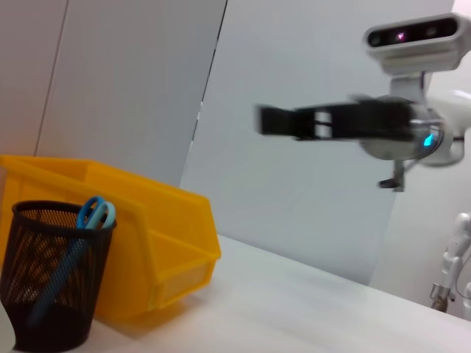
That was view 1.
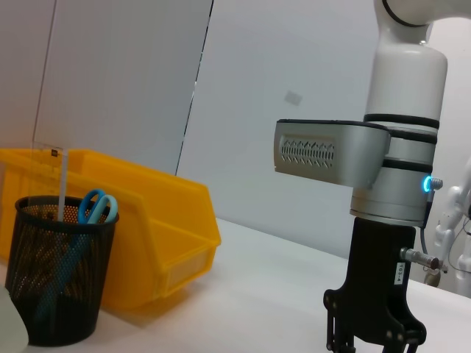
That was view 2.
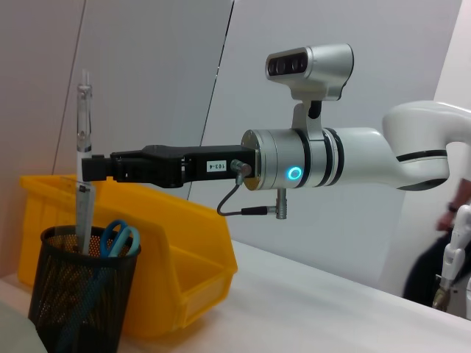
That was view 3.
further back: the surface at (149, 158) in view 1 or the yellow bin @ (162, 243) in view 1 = The surface at (149, 158) in view 1
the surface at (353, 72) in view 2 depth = 806 millimetres
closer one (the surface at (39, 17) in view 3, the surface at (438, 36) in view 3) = The surface at (39, 17) in view 3
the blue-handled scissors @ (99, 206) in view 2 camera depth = 397 millimetres
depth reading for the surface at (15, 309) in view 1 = 347 millimetres
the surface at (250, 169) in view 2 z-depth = 876 millimetres
